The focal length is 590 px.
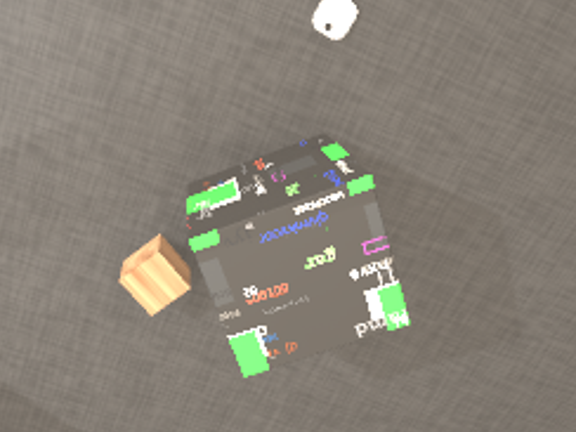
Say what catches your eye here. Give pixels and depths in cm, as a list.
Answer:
- box [296,253]: 28.0 cm
- key [341,3]: 33.9 cm
- cube [156,275]: 34.2 cm

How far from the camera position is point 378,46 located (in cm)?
35.3

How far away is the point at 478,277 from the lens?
413 mm

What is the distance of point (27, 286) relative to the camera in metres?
0.36

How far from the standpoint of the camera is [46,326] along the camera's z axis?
373 millimetres

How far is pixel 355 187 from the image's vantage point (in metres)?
0.27

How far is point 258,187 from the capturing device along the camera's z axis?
0.31 m

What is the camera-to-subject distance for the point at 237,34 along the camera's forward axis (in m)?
0.34

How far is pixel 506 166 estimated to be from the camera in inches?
15.36
